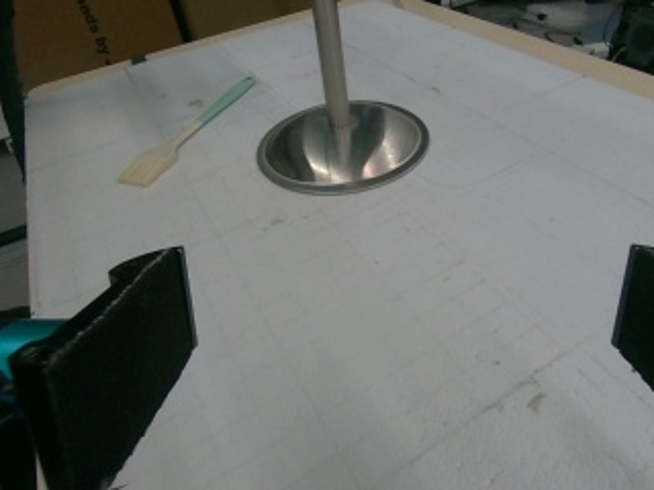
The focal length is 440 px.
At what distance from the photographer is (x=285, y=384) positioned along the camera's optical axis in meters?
0.220

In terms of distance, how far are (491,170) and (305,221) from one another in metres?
0.144

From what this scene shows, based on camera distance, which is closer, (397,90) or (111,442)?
(111,442)

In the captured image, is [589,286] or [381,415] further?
[589,286]

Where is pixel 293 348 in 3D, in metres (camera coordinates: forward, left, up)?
(0.235, 0.017, -0.054)

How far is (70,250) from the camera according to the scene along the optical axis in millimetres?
325

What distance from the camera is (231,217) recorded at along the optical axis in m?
0.326

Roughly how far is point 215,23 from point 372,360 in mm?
1552

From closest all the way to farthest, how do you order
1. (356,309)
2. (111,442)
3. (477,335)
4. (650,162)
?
(111,442)
(477,335)
(356,309)
(650,162)

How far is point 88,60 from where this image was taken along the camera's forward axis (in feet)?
5.140

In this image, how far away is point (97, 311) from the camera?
2.58 inches

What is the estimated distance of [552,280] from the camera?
24.0 cm

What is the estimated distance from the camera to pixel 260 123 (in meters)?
0.430

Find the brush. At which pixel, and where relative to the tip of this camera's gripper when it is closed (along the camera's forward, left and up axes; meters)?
(191,131), offset (0.321, 0.145, 0.117)

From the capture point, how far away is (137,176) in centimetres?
38.3

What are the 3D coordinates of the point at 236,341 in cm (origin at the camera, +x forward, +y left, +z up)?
(24.3, 4.9, -5.2)

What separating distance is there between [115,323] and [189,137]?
0.390 m

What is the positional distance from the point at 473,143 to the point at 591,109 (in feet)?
0.377
